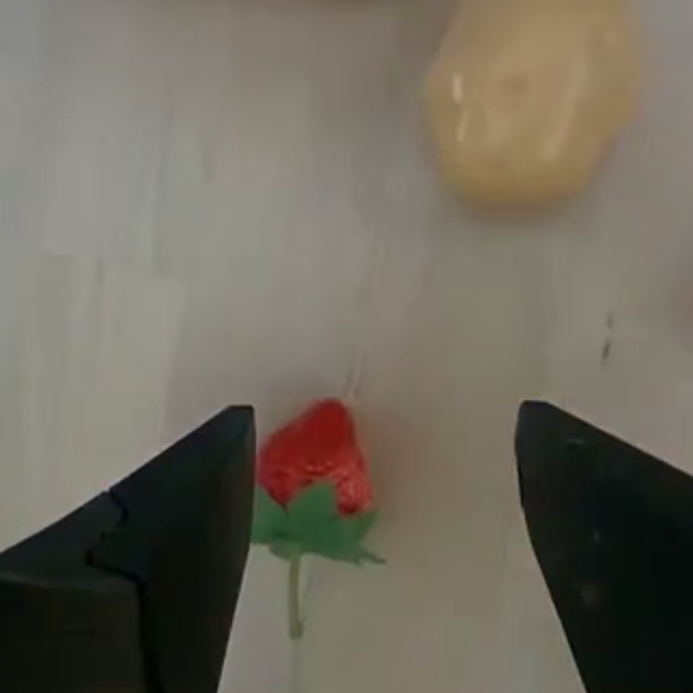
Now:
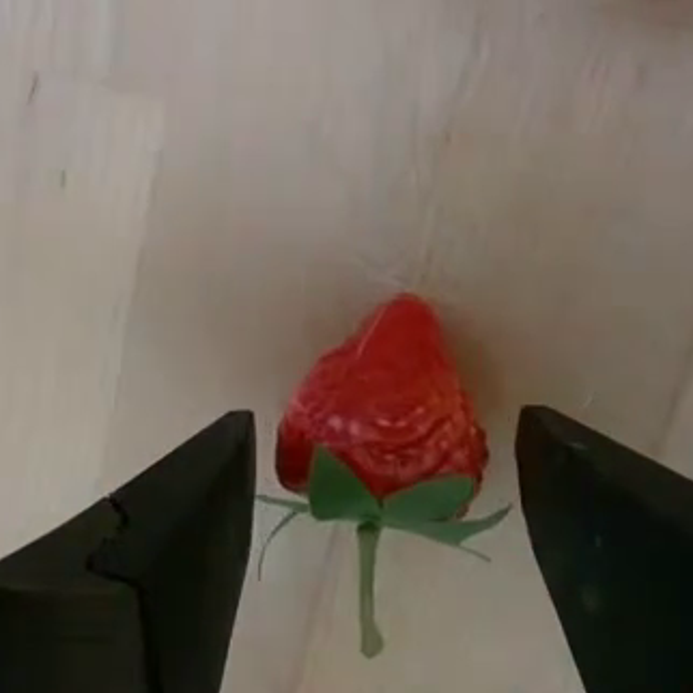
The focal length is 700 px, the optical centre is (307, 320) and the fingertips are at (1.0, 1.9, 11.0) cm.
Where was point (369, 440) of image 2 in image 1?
[302, 478]
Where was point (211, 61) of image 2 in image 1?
[217, 255]
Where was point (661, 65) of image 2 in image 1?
[482, 250]
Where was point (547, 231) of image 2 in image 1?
[427, 349]
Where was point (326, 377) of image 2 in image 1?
[275, 444]
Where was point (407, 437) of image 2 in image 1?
[326, 477]
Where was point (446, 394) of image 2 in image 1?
[350, 458]
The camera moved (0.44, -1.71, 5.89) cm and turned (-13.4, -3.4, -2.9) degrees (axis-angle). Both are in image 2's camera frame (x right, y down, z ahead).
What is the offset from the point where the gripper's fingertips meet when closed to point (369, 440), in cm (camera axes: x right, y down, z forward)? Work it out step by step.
Same point in image 1: (302, 478)
Lens distortion: small
Without the rotation = (302, 478) rotated by (13.4, 3.4, 2.9) degrees = (340, 312)
Disparity in y = 312 - 440 = -128 px
Pixels from centre = 312 - 320 = -8 px
Depth = (focal length · move down - pixels from centre · move ahead) / disparity = (700 · (-1.71) - (-8) · 5.89) / (-128) = (-1197 - (-47.12)) / (-128) = -1149.88 / (-128) = 9.0 cm
Right of the camera = (x - centre x) · depth / focal length = (369 - 307) · 9.0 / 700 = 0.8 cm
Down from the camera = (y - centre y) · depth / focal length = (440 - 320) · 9.0 / 700 = 1.5 cm
From the fingertips = (right, down, depth) - fingertips = (0.8, 1.5, 9.0) - (1.0, 1.9, 11.0) = (-0.2, -0.4, -2.0) cm
Would closing now pinch that exact spot? maybe
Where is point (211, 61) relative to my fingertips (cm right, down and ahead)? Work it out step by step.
Same point in image 1: (217, 255)
Lens distortion: small
Without the rotation = (217, 255) rotated by (13.4, 3.4, 2.9) degrees = (263, 80)
Disparity in x = 263 - 211 = 52 px
Pixels from centre = 263 - 307 = -44 px
Depth = (focal length · move right - pixels from centre · move ahead) / disparity = (700 · 0.44 - (-44) · 5.89) / 52 = (308 - (-259.16)) / 52 = 567.16 / 52 = 10.9 cm
Right of the camera = (x - centre x) · depth / focal length = (211 - 307) · 10.9 / 700 = -1.5 cm
Down from the camera = (y - centre y) · depth / focal length = (61 - 320) · 10.9 / 700 = -4.0 cm
From the fingertips = (right, down, depth) - fingertips = (-1.5, -4.0, 10.9) - (1.0, 1.9, 11.0) = (-2.5, -5.9, -0.1) cm
Would closing now pinch that exact spot? no
